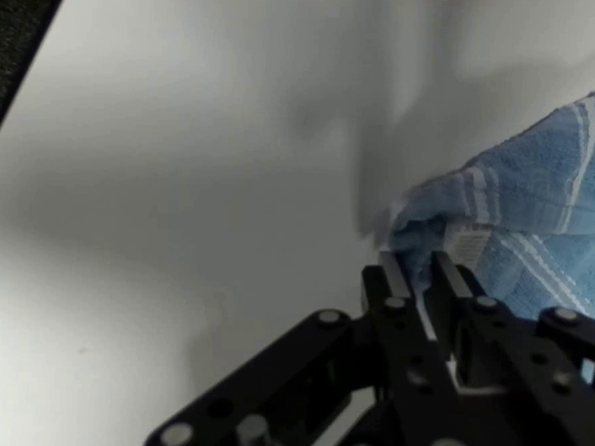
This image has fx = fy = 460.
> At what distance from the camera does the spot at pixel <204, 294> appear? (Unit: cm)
I'd estimate 15.2 centimetres.
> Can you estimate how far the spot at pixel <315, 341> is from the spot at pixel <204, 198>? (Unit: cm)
5.8 centimetres
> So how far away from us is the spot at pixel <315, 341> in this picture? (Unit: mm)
It's 108 millimetres away.
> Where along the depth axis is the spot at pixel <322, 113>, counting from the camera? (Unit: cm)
Estimated at 14.6 centimetres.
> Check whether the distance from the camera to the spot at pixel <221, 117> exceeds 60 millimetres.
Yep
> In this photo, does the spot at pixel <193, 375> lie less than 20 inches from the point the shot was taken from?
Yep
